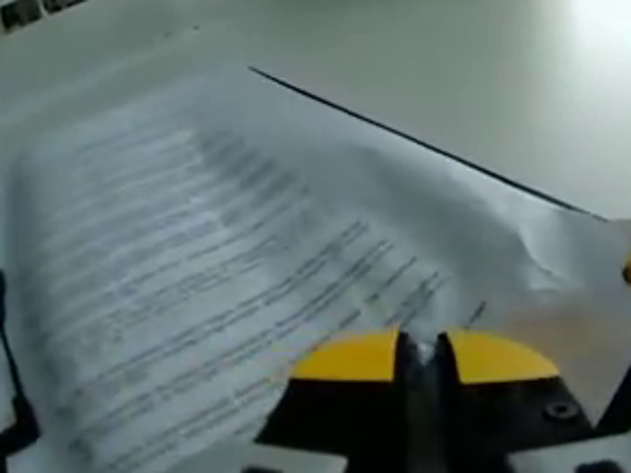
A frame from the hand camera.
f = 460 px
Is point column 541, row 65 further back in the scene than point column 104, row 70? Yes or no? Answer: no
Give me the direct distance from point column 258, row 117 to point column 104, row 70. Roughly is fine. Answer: 248 mm
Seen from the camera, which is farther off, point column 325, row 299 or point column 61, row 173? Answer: point column 61, row 173
